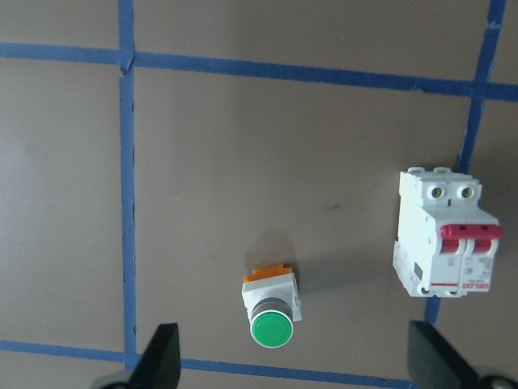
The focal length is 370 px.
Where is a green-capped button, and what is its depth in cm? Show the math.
Pixel: (272, 328)
Endpoints: (252, 329), (292, 329)
Size in pixels = 292 − 252 = 40 px
True size ≈ 2.5 cm
Distance = focal length × true size ÷ size in pixels = 370 × 2.5 ÷ 40 = 23.1 cm
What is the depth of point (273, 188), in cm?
27.1
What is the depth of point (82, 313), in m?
0.304
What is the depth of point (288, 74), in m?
0.251
